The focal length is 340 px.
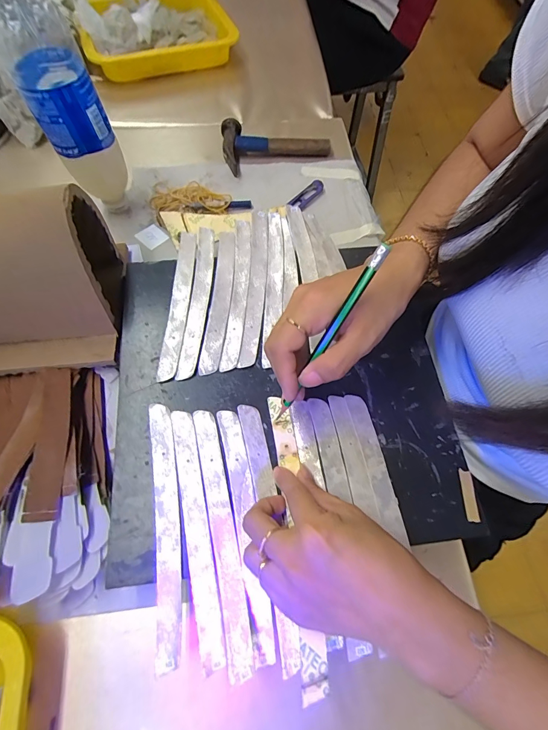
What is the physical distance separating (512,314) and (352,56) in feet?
3.587

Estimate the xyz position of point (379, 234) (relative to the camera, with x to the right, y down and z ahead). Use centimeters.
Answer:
(14.1, -17.4, 45.8)

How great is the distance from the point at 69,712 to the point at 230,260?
1.345 ft

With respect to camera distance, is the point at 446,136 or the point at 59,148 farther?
the point at 446,136

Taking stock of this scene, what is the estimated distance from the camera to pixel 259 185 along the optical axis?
1.599 ft

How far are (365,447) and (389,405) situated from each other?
0.159ft

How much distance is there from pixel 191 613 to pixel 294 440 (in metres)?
0.168

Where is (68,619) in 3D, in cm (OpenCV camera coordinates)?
(-16.9, 21.0, 28.3)

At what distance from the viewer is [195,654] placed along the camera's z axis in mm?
276

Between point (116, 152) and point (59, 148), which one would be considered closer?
point (59, 148)

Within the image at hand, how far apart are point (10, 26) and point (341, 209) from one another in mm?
370

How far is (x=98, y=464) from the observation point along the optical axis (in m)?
0.316

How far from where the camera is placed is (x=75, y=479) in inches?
11.34

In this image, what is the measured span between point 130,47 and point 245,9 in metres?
0.282

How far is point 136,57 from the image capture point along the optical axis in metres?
0.540

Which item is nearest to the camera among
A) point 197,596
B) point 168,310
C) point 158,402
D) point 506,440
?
point 506,440

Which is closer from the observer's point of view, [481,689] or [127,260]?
[481,689]

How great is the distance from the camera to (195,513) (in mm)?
275

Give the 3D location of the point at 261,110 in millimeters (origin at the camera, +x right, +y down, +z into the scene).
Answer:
(-20, -422, 569)

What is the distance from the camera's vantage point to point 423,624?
0.635 ft

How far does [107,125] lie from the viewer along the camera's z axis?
0.358m

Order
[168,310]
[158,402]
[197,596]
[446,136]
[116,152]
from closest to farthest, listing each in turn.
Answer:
[197,596] → [158,402] → [168,310] → [116,152] → [446,136]

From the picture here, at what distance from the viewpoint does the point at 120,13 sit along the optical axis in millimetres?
547
